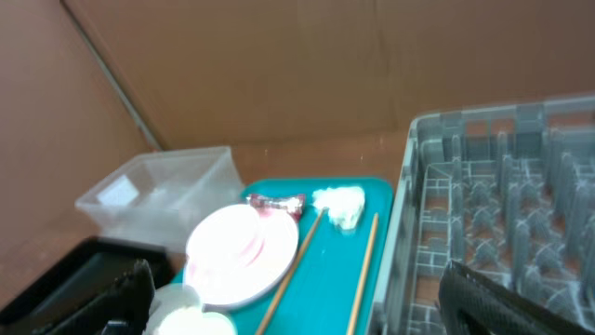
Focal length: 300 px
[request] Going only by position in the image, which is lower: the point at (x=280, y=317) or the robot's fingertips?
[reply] the point at (x=280, y=317)
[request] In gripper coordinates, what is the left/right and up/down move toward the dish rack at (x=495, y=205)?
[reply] right by 258 millimetres; down by 136 millimetres
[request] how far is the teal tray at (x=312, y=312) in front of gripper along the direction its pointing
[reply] 183 millimetres
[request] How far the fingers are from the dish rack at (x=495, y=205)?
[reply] 392 millimetres
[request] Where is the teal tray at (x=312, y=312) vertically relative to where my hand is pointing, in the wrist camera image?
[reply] down by 237 millimetres
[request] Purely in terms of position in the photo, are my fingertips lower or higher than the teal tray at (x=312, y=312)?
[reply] higher
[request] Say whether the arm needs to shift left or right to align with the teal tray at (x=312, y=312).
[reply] right
